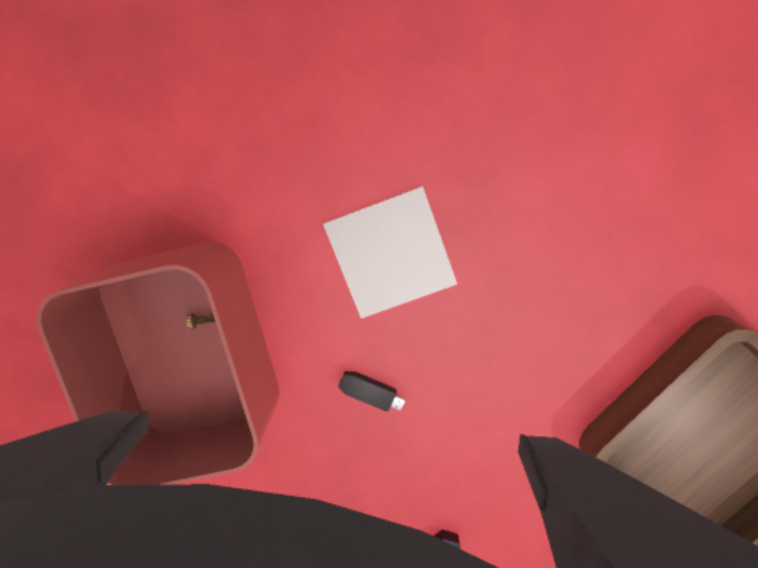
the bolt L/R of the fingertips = Left
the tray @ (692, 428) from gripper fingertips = 32.1 centimeters
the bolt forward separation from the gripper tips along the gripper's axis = 21.3 centimeters
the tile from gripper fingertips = 22.3 centimeters
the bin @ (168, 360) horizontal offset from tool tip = 12.6 centimeters to the left
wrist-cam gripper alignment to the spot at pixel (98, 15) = 14.7 centimeters to the left, 11.9 centimeters up
